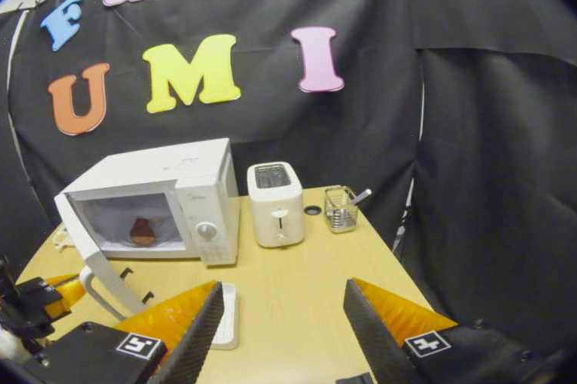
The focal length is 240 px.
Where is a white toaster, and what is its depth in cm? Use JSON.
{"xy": [276, 212], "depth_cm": 54.5}
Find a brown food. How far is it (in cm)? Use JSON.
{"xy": [140, 235], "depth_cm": 57.3}
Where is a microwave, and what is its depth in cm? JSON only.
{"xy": [168, 185], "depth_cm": 44.7}
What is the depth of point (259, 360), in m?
0.314
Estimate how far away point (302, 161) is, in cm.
93.5
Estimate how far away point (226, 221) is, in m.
0.495
